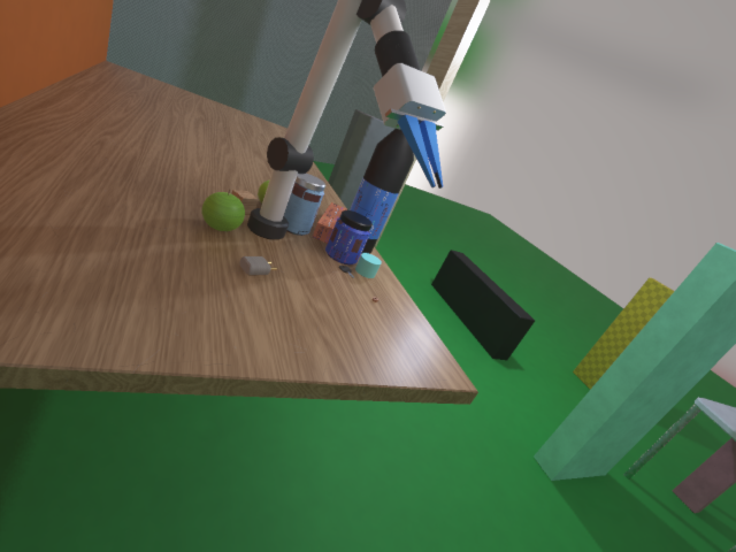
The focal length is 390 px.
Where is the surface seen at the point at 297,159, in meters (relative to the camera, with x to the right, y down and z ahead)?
(-0.129, -0.213, 0.716)

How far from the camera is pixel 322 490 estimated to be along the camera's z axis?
3.507ft

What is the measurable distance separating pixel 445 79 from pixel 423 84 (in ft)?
5.34

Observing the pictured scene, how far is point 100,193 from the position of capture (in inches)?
26.08

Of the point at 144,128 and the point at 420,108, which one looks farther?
the point at 144,128

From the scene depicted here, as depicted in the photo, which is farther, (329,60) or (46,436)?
(46,436)

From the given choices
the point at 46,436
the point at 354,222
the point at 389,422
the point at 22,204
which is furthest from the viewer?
the point at 389,422

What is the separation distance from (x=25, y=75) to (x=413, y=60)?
0.91 meters

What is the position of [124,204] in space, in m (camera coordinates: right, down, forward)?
(-0.412, -0.122, 0.665)

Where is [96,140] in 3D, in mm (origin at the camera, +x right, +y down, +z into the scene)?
(-589, -293, 850)

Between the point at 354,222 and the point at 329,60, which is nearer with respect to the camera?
the point at 329,60

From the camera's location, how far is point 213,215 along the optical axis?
682mm

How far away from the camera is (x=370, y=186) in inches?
33.39

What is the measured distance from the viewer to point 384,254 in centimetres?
287.2

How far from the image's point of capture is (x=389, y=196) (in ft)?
2.81

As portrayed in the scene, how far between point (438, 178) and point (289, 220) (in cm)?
37.2

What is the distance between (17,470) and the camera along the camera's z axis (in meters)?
0.83

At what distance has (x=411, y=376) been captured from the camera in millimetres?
570

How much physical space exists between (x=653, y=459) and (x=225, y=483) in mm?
2018

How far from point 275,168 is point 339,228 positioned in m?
0.17

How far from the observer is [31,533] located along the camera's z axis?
0.75 metres

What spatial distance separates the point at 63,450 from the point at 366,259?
0.82 m

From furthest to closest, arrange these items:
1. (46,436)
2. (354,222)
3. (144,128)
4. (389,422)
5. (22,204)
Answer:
(389,422) > (144,128) > (46,436) > (354,222) > (22,204)
